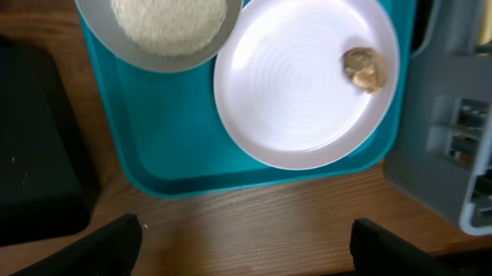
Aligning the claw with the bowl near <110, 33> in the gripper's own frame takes 4.3 inches to the left and 2.4 inches up.
